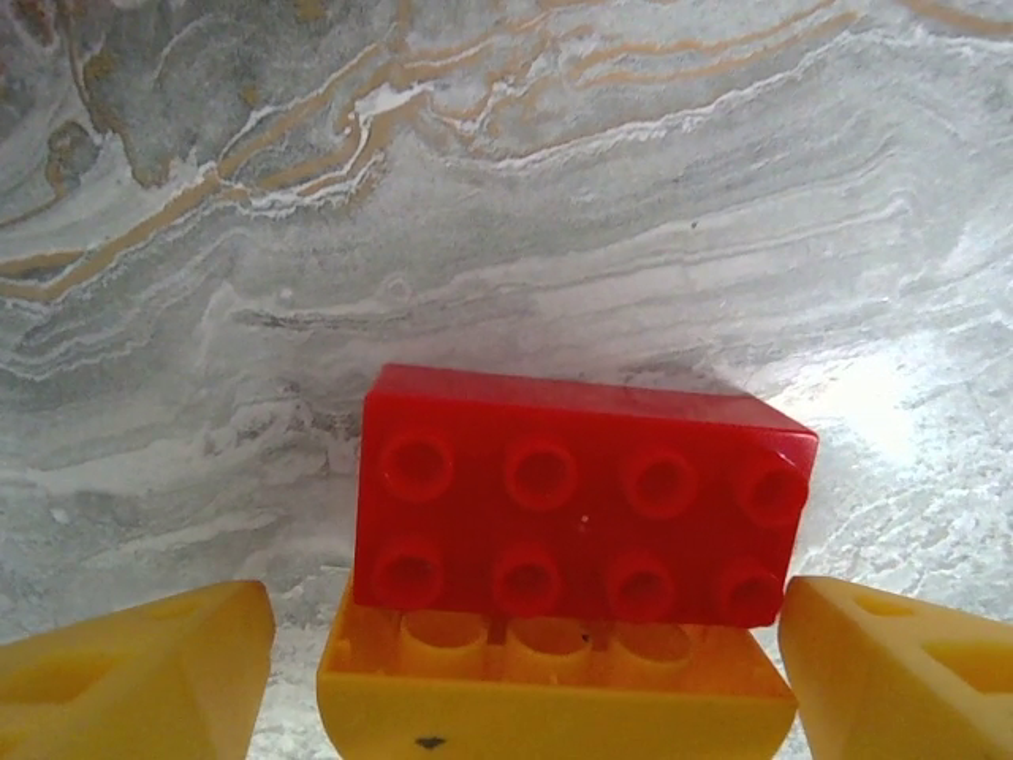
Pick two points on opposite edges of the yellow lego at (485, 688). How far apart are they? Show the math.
True size ≈ 6.3 cm
Endpoints: (317, 673), (793, 718)
Apparent size = √((793 − 317)² + (718 − 673)²) = 478 px
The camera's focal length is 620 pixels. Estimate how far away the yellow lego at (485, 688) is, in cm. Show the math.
Depth = focal length × true size / apparent size = 620 × 6.3 / 478 = 8.2 cm
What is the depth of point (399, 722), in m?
0.078
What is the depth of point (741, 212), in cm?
9.8
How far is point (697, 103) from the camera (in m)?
0.093
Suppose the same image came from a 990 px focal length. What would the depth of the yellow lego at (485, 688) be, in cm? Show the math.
Depth = focal length × true size / apparent size = 990 × 6.3 / 478 = 13.0 cm
